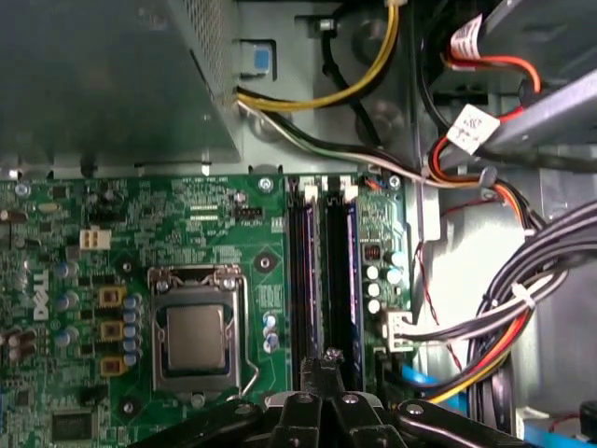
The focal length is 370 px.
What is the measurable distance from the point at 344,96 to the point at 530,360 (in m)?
0.196

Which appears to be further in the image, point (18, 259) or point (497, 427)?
point (18, 259)

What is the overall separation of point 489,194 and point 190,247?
18.0cm

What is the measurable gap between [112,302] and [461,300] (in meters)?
0.199

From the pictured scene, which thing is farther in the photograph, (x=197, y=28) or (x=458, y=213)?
(x=458, y=213)

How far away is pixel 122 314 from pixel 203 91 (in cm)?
13.6

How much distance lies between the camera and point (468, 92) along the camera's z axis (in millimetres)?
219

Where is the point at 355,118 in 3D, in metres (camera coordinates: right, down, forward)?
(0.035, -0.067, 0.222)

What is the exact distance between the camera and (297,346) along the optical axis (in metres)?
0.200

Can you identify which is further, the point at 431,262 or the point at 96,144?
the point at 431,262

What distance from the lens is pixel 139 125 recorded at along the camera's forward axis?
14.7 cm

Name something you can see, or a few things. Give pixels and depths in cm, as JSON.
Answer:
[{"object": "green board", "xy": [141, 216], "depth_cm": 20.3}, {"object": "memory stick", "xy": [354, 279], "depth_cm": 18.9}, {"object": "silver processor socket", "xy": [196, 336], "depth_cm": 19.5}]

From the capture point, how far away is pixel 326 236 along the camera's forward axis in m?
0.199

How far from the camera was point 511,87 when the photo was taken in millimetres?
211

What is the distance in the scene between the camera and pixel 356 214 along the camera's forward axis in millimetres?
189

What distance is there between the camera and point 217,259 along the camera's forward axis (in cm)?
20.4

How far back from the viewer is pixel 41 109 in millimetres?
127

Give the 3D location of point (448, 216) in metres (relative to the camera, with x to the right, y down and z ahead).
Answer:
(0.093, -0.008, 0.227)
